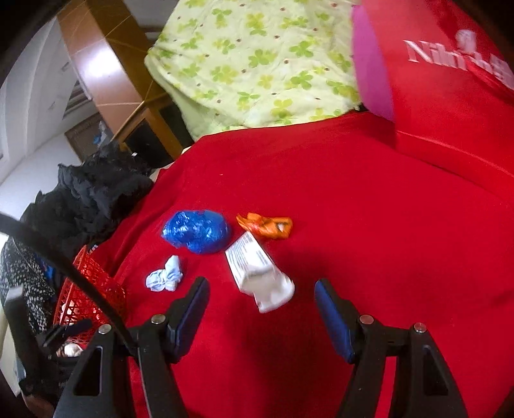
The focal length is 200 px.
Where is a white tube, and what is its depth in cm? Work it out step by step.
Location: (258, 276)
Opposite edges: (239, 290), (272, 261)
Apparent size = √((272 - 239)² + (290 - 261)²) = 44 px
True size ≈ 4.3 cm
Depth = focal length × true size / apparent size = 200 × 4.3 / 44 = 19.5 cm
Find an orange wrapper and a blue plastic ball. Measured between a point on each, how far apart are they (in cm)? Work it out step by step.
Orange wrapper: pixel (266, 225), depth ≈ 25.0 cm
Blue plastic ball: pixel (196, 230), depth ≈ 26.9 cm
Offset in the image plane ≈ 9.9 cm
Depth offset = 26.9 - 25.0 = 1.9 cm
Straight-line distance = √(offset in the image plane² + depth offset²) = √(9.9² + 1.9²) = 10.1 cm
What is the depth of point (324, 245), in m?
0.219
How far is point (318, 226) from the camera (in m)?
0.243
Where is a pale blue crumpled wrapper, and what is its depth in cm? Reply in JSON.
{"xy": [164, 276], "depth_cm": 30.9}
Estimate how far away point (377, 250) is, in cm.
18.0
